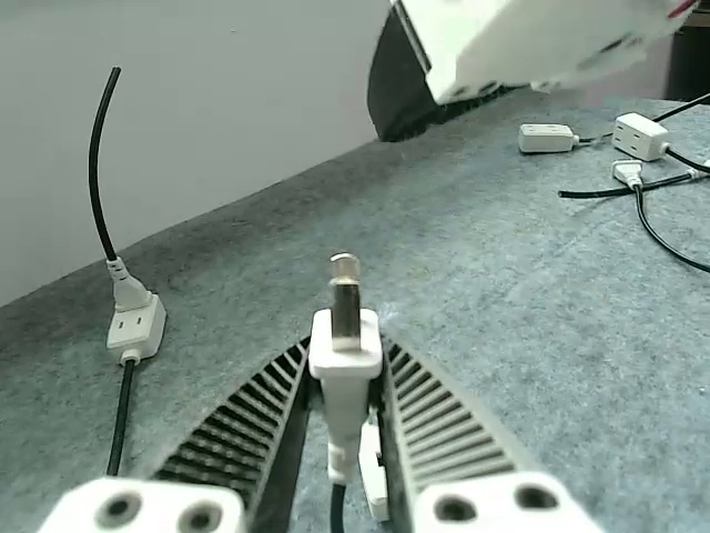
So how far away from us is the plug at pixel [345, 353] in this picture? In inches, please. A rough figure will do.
4 in
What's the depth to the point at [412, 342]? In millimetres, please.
307 mm
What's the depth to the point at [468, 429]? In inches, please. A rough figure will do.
4 in
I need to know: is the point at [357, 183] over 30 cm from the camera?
Yes
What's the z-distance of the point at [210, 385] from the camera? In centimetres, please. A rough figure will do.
30 cm
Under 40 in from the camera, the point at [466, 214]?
Yes
